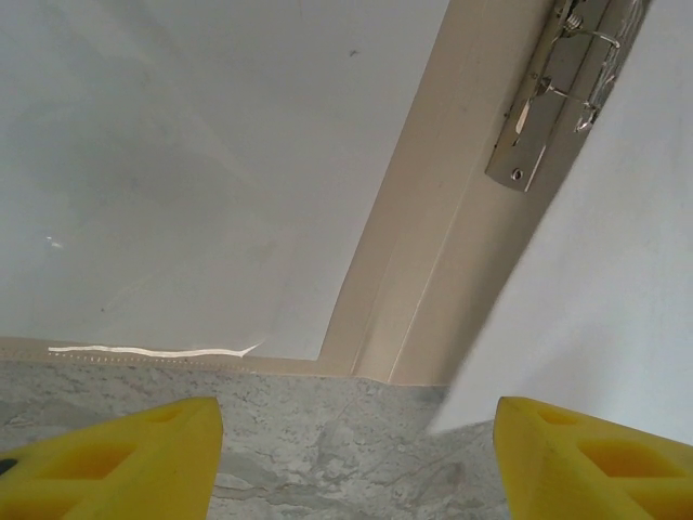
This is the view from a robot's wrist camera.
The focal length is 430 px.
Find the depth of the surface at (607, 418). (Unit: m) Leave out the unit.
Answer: 0.321
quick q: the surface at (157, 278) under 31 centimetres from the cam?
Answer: yes
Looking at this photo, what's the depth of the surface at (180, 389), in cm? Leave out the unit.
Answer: 16.3
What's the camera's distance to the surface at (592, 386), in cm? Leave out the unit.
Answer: 29.4
